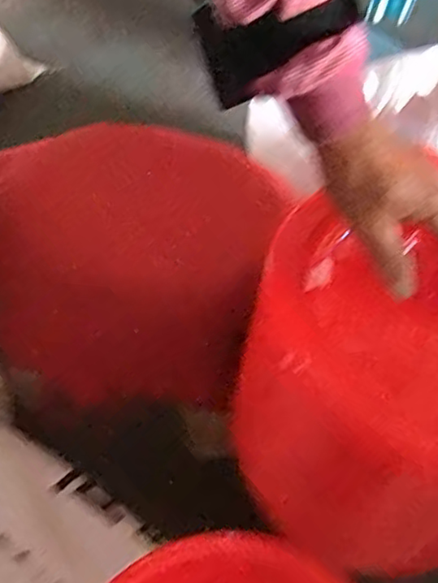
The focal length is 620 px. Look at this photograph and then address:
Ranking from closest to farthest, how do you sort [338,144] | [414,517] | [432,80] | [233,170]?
[338,144] < [414,517] < [233,170] < [432,80]

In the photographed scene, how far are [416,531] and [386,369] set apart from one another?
13.3 centimetres

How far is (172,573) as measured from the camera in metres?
0.425

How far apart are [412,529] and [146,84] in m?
1.328

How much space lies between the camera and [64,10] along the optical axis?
1.574 meters

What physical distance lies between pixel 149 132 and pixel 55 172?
0.406ft

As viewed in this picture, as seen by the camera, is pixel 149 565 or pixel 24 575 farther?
pixel 24 575

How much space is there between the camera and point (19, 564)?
571 mm

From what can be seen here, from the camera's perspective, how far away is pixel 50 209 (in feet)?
2.395

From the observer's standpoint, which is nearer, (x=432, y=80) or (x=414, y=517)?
(x=414, y=517)

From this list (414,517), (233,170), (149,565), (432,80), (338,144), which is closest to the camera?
(338,144)

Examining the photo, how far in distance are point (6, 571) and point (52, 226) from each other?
1.173ft

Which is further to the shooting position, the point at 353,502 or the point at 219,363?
the point at 219,363

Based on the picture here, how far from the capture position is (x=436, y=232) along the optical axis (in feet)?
1.324

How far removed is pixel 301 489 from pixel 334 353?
0.436 ft

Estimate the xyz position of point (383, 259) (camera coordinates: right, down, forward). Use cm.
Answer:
(10.5, -2.2, 40.7)

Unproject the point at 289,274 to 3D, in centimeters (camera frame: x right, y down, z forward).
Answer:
(5.8, -1.6, 52.5)

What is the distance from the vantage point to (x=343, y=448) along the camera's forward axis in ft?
1.784

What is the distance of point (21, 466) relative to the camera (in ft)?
2.062

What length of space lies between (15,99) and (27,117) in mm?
40

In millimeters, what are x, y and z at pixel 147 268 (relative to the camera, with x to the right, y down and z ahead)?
(-84, -29, 732)

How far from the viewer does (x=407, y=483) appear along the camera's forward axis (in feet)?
1.707

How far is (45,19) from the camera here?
1.564 metres
